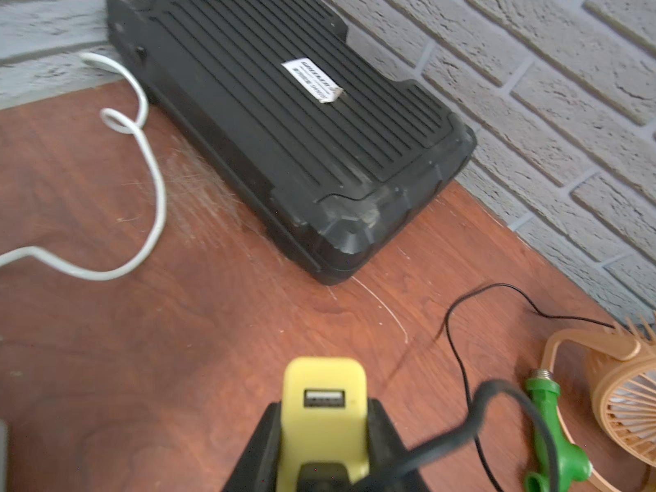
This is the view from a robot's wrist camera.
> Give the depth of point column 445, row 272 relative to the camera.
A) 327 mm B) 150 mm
A)
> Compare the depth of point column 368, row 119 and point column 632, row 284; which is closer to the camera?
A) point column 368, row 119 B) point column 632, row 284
A)
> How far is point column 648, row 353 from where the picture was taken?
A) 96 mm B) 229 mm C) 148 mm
B)
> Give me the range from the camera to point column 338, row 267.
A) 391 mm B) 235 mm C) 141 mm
B)
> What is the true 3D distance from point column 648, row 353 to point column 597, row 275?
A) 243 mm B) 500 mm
A)
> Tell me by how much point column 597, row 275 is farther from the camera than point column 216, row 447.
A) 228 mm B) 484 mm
A)
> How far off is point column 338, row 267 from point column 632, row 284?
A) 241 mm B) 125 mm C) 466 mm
C)
